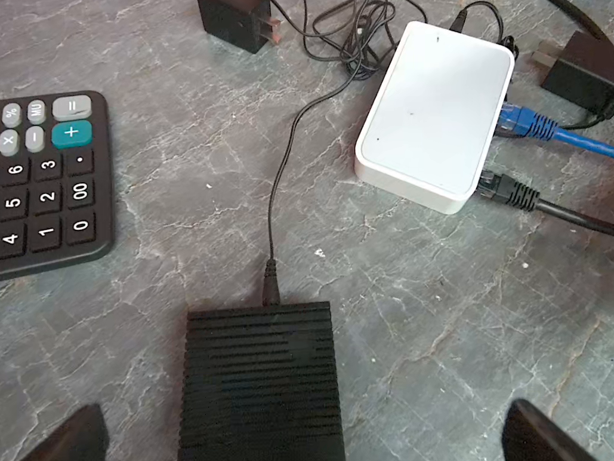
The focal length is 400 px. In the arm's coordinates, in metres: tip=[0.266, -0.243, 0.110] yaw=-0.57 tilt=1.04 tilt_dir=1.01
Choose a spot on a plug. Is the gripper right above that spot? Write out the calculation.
Plug: at (596, 74)
Going straight down, the gripper lands at: (302, 448)
Gap right in the picture ≈ 0.191 m
Gap up in the picture ≈ 0.191 m
Picture right, in the arm's axes = (cos(yaw), sin(yaw)) = (cos(-0.57), sin(-0.57)) = (0.842, -0.540)
Picture up, in the arm's axes = (-sin(yaw), cos(yaw)) = (0.540, 0.842)
Move = gap right × picture right + gap up × picture up = 0.191 × (0.842, -0.540) + 0.191 × (0.540, 0.842) = (0.264, 0.058) m
Goal = tip + move = (0.266, -0.243) + (0.264, 0.058) = (0.530, -0.185) m
Length of the move = √(0.264² + 0.058²) = 0.270 m
Lined up (within 0.02 m)? 0.270 ≥ 0.02, so no
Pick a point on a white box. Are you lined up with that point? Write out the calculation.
White box: at (433, 116)
Going straight down, the gripper lands at: (302, 448)
Gap right in the picture ≈ 0.079 m
Gap up in the picture ≈ 0.156 m
Picture right, in the arm's axes = (cos(yaw), sin(yaw)) = (cos(-0.57), sin(-0.57)) = (0.842, -0.540)
Picture up, in the arm's axes = (-sin(yaw), cos(yaw)) = (0.540, 0.842)
Move = gap right × picture right + gap up × picture up = 0.079 × (0.842, -0.540) + 0.156 × (0.540, 0.842) = (0.151, 0.089) m
Goal = tip + move = (0.266, -0.243) + (0.151, 0.089) = (0.417, -0.154) m
Length of the move = √(0.151² + 0.089²) = 0.175 m
Lined up (within 0.02 m)? 0.175 ≥ 0.02, so no
